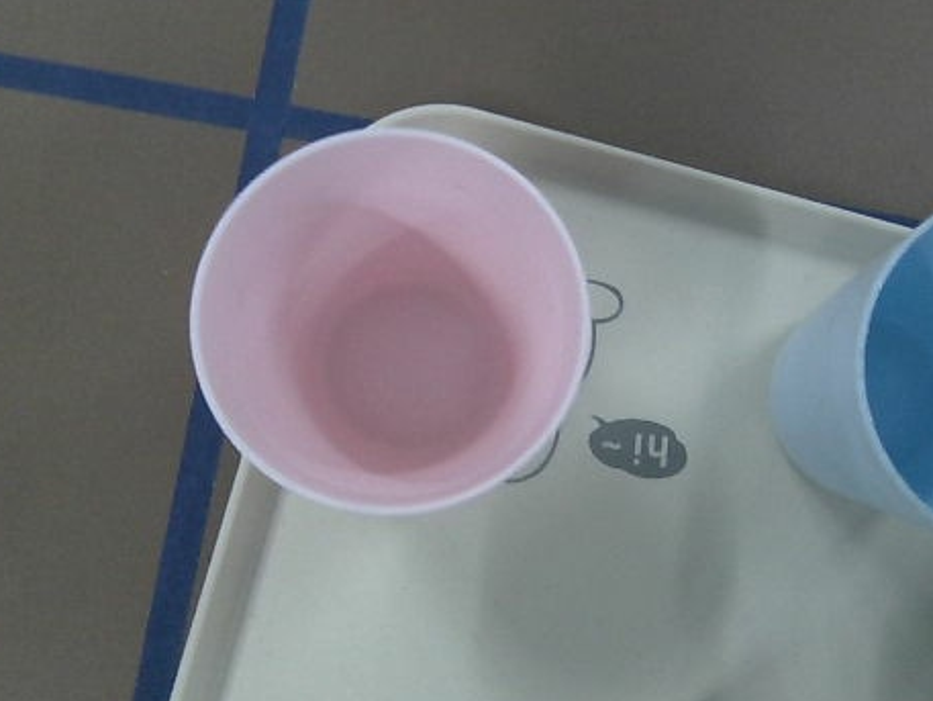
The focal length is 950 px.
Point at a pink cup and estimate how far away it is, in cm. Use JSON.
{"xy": [393, 330], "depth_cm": 26.5}
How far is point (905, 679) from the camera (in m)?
0.27
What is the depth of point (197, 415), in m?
0.26
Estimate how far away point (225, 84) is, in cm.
27.1
